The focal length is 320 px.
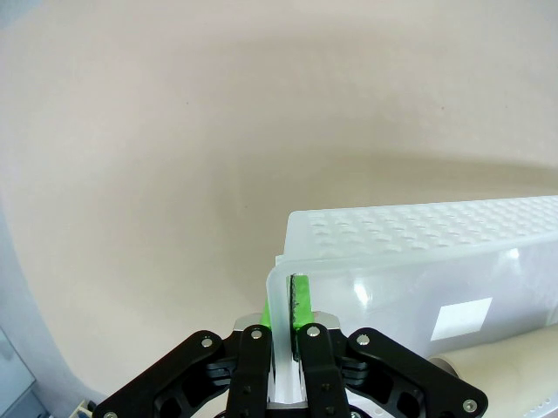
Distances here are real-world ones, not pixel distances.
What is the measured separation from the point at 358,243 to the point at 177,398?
89 millimetres

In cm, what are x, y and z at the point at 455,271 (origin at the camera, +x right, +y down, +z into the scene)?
(12.7, 4.1, 19.9)

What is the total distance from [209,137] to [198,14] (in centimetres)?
9.7

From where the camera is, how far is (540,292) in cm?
20.9

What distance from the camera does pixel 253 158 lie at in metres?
0.23

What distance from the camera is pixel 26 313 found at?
16.18 inches

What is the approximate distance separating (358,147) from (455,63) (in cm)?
9.4

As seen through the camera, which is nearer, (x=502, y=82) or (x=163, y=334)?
(x=502, y=82)

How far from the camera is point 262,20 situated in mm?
193

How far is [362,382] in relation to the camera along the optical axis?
95 millimetres

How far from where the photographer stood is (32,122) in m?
0.27

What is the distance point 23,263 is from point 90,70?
31.7cm

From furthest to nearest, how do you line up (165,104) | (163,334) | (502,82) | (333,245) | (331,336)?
(163,334) → (165,104) → (502,82) → (333,245) → (331,336)

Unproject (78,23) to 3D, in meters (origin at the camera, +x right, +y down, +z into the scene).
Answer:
(-0.189, -0.180, 0.216)

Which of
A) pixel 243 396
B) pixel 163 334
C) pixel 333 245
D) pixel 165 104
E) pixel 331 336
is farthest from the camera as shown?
pixel 163 334

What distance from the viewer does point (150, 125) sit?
238mm

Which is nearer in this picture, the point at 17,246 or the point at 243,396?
the point at 243,396

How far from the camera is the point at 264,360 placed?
91mm

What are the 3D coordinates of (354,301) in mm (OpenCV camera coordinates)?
(49, 57, 196)

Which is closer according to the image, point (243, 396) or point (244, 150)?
point (243, 396)

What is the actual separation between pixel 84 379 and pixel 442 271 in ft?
1.90

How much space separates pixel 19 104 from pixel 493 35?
18.28 inches

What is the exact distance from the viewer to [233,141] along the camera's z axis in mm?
229
